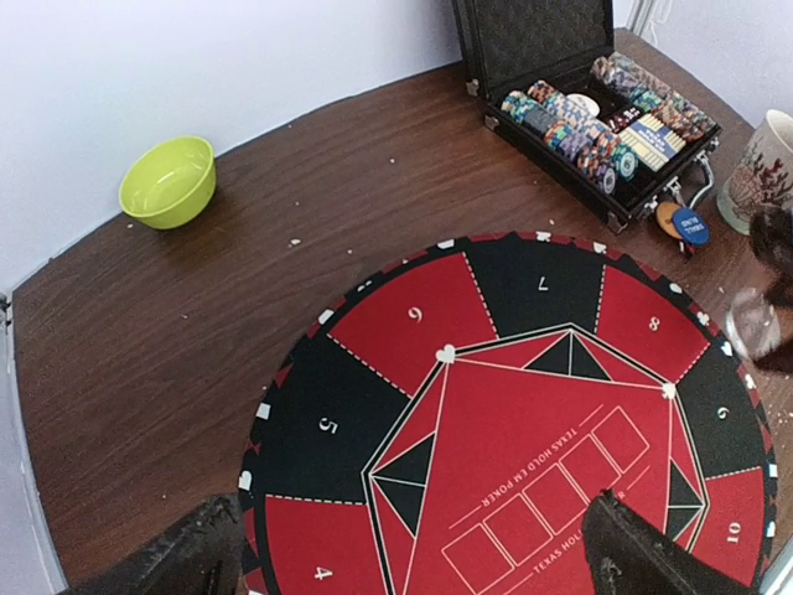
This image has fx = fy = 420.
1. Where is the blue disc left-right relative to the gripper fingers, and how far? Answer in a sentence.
Lining my fingers up with the blue disc takes a sideways move of 298 millimeters right.
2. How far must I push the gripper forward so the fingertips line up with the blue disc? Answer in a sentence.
To be level with the blue disc, the gripper must still advance 323 millimeters.
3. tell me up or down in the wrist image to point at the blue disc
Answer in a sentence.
To be aimed dead at the blue disc, I should move in my camera view up.
